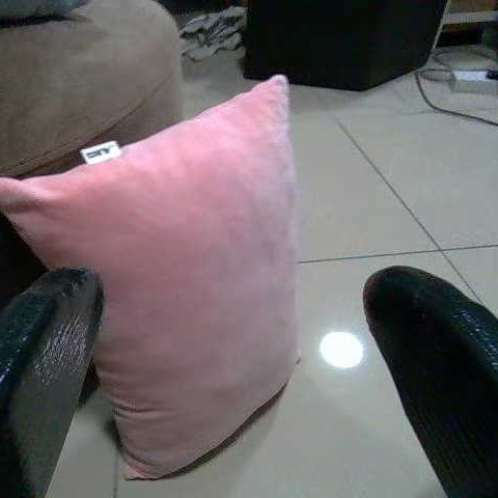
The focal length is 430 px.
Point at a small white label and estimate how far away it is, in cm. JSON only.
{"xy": [106, 150], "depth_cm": 32.8}
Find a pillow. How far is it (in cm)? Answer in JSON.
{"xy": [183, 222], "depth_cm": 34.3}
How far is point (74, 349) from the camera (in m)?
0.085
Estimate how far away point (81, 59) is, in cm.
39.2
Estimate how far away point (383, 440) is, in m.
0.509
